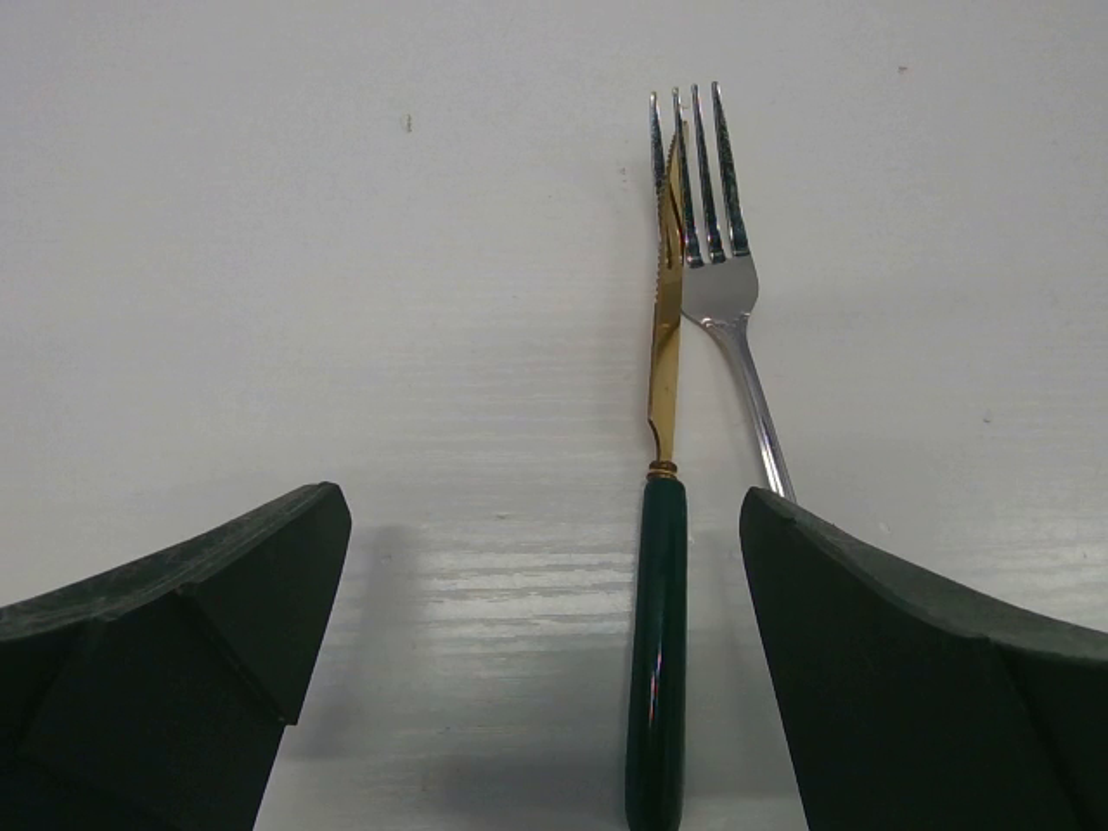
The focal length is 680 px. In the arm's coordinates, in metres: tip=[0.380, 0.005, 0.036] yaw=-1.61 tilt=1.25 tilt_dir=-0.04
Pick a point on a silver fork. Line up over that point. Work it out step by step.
Silver fork: pixel (721, 286)
Spot straight below the gripper: (535, 520)
Offset right in the image: about 0.052 m
Offset up in the image: about 0.068 m
Image right, in the arm's axes = (cos(yaw), sin(yaw)) = (cos(-1.61), sin(-1.61)) = (-0.039, -0.999)
Image up, in the arm's axes = (-sin(yaw), cos(yaw)) = (0.999, -0.039)
Move = offset right * image right + offset up * image up = 0.052 * (-0.039, -0.999) + 0.068 * (0.999, -0.039) = (0.066, -0.055) m
New position = tip + move = (0.380, 0.005) + (0.066, -0.055) = (0.446, -0.050) m
Length of the move = sqrt(0.066^2 + (-0.055)^2) = 0.086 m
Lined up already (within 0.02 m)? 0.086 >= 0.02, so no
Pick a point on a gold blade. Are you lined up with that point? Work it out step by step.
Gold blade: pixel (670, 251)
Spot straight below the gripper: (535, 520)
Offset right in the image: about 0.039 m
Offset up in the image: about 0.080 m
Image right, in the arm's axes = (cos(yaw), sin(yaw)) = (cos(-1.61), sin(-1.61)) = (-0.039, -0.999)
Image up, in the arm's axes = (-sin(yaw), cos(yaw)) = (0.999, -0.039)
Move = offset right * image right + offset up * image up = 0.039 * (-0.039, -0.999) + 0.080 * (0.999, -0.039) = (0.078, -0.042) m
New position = tip + move = (0.380, 0.005) + (0.078, -0.042) = (0.458, -0.037) m
Length of the move = sqrt(0.078^2 + (-0.042)^2) = 0.089 m
Lined up (within 0.02 m)? 0.089 >= 0.02, so no
